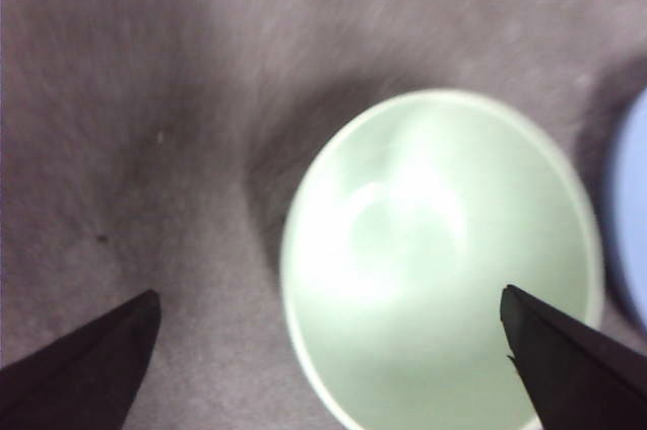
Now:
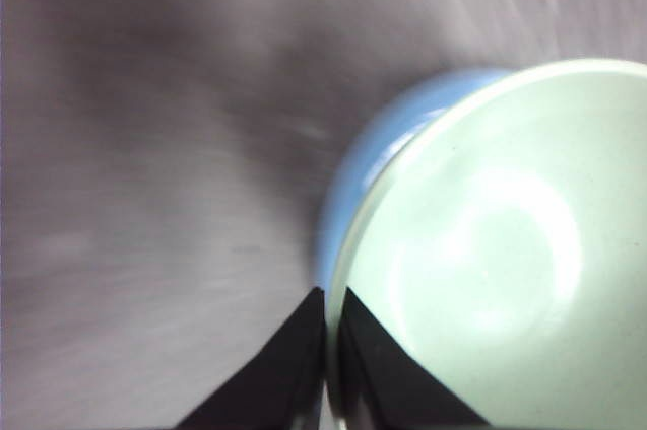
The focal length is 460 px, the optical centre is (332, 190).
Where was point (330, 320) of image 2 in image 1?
on the gripper
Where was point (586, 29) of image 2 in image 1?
out of view
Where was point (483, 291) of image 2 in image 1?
out of view
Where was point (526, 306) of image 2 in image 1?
out of view
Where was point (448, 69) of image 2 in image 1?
out of view
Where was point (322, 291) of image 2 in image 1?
on the gripper
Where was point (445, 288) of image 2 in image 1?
out of view
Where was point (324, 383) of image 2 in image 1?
on the gripper
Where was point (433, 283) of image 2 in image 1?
out of view
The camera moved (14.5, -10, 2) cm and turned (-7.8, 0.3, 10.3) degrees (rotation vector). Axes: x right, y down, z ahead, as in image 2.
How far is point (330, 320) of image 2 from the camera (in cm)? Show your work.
In image 1: it moves with the camera, so can't triangulate
Estimated depth ≈ 10.7 cm
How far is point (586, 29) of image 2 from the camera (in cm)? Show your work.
In image 1: out of view, so can't triangulate
Estimated depth ≈ 31.3 cm
